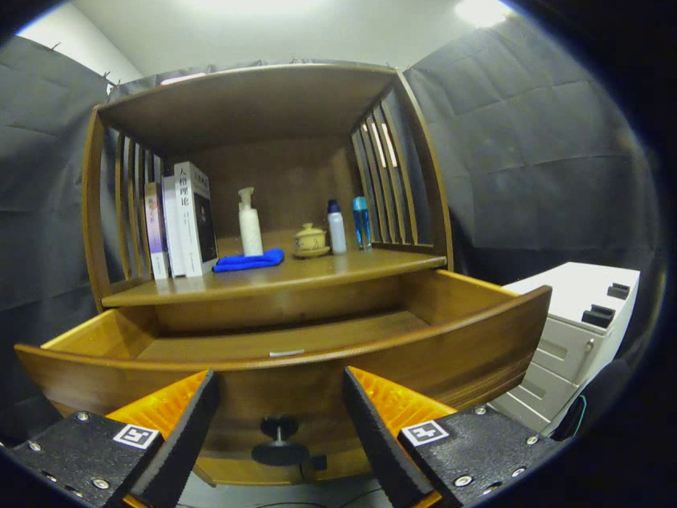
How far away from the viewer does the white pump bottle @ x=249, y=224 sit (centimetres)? 54.0 cm or so.
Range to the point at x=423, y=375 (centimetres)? Maybe 16.2 cm.
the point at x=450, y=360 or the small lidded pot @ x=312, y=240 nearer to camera Going with the point at x=450, y=360.
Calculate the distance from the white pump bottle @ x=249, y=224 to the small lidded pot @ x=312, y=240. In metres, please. roughly 0.141 m
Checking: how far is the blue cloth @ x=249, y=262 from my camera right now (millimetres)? It's roughly 499 mm from the lens.
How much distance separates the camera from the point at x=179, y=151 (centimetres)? It's 55.1 cm away.
